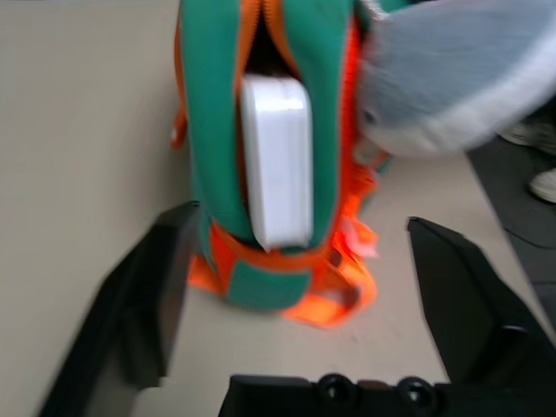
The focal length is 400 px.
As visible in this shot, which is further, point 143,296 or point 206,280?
point 206,280

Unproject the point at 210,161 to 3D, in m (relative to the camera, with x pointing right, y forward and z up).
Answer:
(-0.030, 0.174, 0.021)

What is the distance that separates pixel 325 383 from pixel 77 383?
0.040 metres

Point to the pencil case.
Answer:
(278, 166)

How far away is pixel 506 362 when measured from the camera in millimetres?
83

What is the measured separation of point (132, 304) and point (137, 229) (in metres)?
0.268

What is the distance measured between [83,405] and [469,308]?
81mm

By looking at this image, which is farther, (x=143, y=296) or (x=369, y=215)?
(x=369, y=215)

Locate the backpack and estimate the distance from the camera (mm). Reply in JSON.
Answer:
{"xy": [211, 111], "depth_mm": 163}

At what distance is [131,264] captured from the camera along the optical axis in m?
0.089

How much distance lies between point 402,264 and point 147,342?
274mm

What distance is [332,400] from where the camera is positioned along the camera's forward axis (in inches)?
2.43

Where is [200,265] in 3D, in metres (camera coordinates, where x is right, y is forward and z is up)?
(-0.060, 0.306, -0.044)

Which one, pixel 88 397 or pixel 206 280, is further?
pixel 206 280

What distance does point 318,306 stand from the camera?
297mm

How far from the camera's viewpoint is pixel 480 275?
91 millimetres

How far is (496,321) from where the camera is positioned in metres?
0.080

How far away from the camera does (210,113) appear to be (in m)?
0.163

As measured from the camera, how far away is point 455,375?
9.6cm
